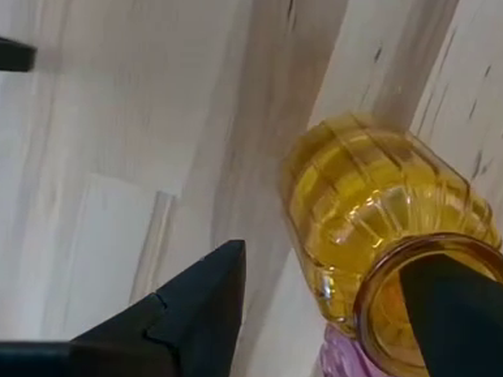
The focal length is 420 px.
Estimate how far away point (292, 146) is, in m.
0.190
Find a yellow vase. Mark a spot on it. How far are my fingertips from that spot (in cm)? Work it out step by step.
Where the fingertips would meet: pixel (329, 260), depth ≈ 11.0 cm
Yellow vase: pixel (385, 209), depth ≈ 10.6 cm
Forward = object depth - fingertip depth = 10.6 - 11.0 = -0.4 cm
Right of the fingertips ≈ 1.4 cm
Down from the fingertips ≈ -1.3 cm
Total distance = sqrt(forward^2 + right^2 + down^2) = sqrt((-0.4)^2 + 1.4^2 + (-1.3)^2) = 2.0 cm
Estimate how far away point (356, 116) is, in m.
0.187
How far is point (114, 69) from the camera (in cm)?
18.0
